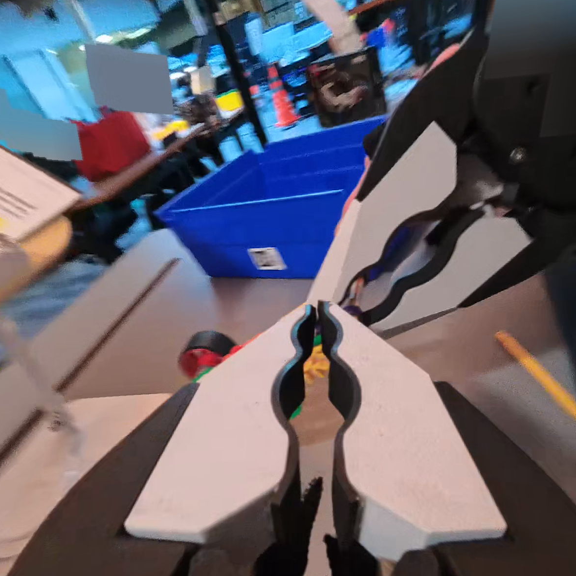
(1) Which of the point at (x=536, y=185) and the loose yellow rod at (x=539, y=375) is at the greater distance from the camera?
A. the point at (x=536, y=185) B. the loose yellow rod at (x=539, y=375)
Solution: B
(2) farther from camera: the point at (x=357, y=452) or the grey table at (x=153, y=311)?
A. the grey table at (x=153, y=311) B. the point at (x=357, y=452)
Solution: A
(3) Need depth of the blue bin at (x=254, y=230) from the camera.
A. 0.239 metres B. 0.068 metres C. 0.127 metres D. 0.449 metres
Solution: D
